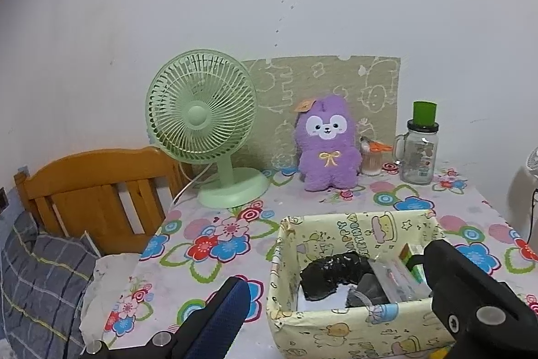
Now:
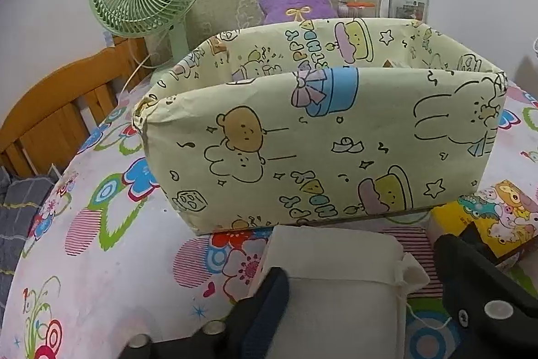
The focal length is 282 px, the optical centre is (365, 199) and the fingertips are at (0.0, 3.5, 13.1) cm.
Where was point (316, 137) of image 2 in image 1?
[374, 331]
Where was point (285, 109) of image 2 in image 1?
[362, 323]
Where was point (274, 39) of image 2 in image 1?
[329, 227]
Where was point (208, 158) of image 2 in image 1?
[315, 338]
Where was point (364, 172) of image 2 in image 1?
[395, 340]
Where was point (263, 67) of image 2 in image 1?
[320, 244]
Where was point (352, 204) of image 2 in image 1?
[387, 351]
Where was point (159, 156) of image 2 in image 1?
[285, 336]
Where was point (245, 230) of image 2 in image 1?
out of view
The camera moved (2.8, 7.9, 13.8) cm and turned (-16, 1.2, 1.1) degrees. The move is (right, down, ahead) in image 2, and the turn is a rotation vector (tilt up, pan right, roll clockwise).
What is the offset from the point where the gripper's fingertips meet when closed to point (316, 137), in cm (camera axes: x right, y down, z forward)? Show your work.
Same point in image 1: (374, 331)
Lens distortion: too large to triangulate
Depth ≈ 12.7 cm
Right of the camera = (x - centre x) · depth / focal length = (316 - 365) · 12.7 / 282 = -2.2 cm
Down from the camera = (y - centre y) · depth / focal length = (137 - 199) · 12.7 / 282 = -2.8 cm
Offset = (right, down, depth) - fingertips = (-2.2, -2.8, 12.7) - (0.0, 3.5, 13.1) = (-2.2, -6.3, -0.4) cm
Between the fingers? no
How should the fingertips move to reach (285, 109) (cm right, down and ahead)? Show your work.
Same point in image 1: (362, 323)
Lens distortion: too large to triangulate
Depth ≈ 11.2 cm
Right of the camera ≈ -3.4 cm
Down from the camera ≈ -3.8 cm
Offset = (right, down, depth) - fingertips = (-3.4, -3.8, 11.2) - (0.0, 3.5, 13.1) = (-3.4, -7.3, -1.9) cm
Between the fingers? no
